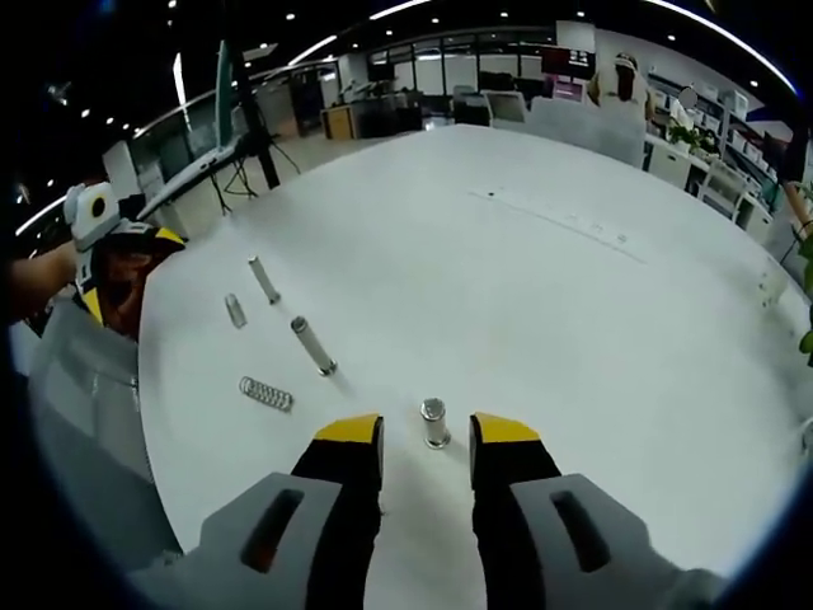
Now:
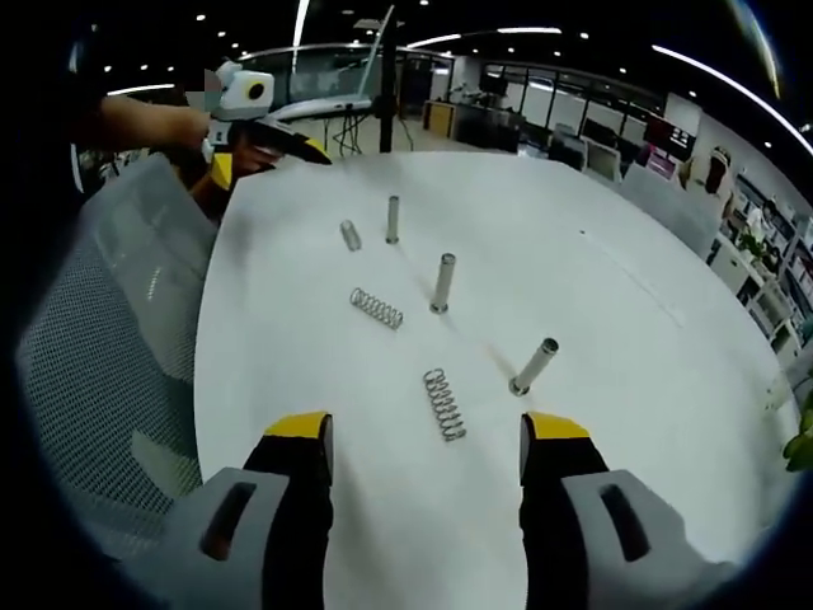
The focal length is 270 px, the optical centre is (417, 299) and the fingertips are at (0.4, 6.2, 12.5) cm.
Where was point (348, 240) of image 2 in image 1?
[234, 318]
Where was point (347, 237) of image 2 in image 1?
[232, 314]
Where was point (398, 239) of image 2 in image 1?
[279, 296]
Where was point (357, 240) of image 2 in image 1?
[241, 315]
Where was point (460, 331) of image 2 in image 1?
[355, 388]
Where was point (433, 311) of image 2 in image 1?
[324, 375]
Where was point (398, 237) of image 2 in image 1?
[279, 293]
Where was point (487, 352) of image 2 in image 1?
[392, 403]
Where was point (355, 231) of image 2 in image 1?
[238, 305]
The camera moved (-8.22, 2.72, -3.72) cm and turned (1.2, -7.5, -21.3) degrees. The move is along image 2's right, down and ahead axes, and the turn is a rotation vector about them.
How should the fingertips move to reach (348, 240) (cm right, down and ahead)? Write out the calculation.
Match in image 1: (234, 318)
Lens distortion: too large to triangulate
Depth ≈ 31.0 cm
Right of the camera ≈ -8.2 cm
Down from the camera ≈ -7.0 cm
From the fingertips = (right, down, depth) - fingertips = (-8.2, -7.0, 31.0) - (0.4, 6.2, 12.5) = (-8.6, -13.2, 18.5) cm
Between the fingers? no
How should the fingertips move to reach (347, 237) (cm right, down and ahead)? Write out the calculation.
Match in image 1: (232, 314)
Lens distortion: too large to triangulate
Depth ≈ 31.4 cm
Right of the camera ≈ -8.5 cm
Down from the camera ≈ -7.6 cm
From the fingertips = (right, down, depth) - fingertips = (-8.5, -7.6, 31.4) - (0.4, 6.2, 12.5) = (-8.9, -13.8, 18.9) cm
Between the fingers? no
